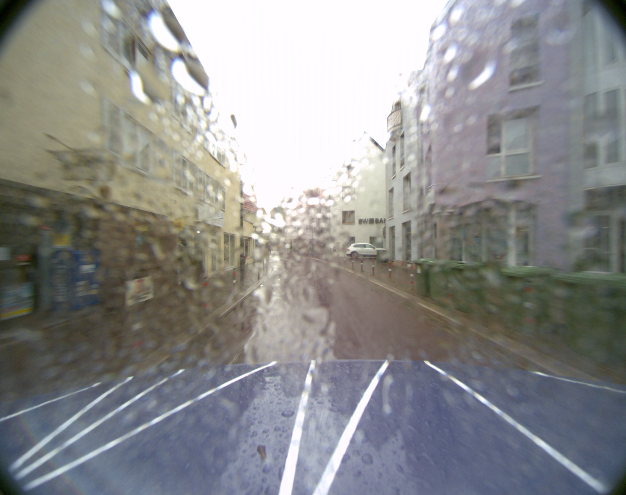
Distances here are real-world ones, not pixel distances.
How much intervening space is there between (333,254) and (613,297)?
2582 cm

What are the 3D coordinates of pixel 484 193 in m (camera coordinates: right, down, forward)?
(5.65, -1.87, 7.29)

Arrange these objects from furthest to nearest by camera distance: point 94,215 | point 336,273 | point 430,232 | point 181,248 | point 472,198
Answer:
point 336,273 > point 430,232 > point 181,248 > point 472,198 > point 94,215

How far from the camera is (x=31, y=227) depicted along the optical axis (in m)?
4.17

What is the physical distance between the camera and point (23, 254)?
4.02 m

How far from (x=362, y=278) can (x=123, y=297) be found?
8780 millimetres

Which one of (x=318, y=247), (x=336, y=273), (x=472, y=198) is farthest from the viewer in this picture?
(x=318, y=247)

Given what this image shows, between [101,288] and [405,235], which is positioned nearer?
[101,288]

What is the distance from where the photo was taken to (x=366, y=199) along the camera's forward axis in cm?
2723

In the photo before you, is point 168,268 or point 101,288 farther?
point 168,268

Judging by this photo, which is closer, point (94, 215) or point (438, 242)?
point (94, 215)

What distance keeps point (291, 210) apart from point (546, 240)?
34.4 m

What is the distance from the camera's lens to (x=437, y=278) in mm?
5421

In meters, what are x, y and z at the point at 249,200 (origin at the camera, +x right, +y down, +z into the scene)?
(-8.00, -6.01, 27.00)

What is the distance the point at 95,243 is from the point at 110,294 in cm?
128

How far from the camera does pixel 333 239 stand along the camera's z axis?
28.2m

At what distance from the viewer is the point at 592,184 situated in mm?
6500

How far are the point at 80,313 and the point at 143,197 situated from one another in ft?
11.7

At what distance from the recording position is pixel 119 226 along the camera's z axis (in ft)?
18.9

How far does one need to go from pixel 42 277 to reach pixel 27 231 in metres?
0.91

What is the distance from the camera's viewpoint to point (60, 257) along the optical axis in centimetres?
473

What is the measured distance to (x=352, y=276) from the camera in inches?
461

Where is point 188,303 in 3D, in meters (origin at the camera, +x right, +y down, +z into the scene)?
(-3.69, 1.57, 6.44)
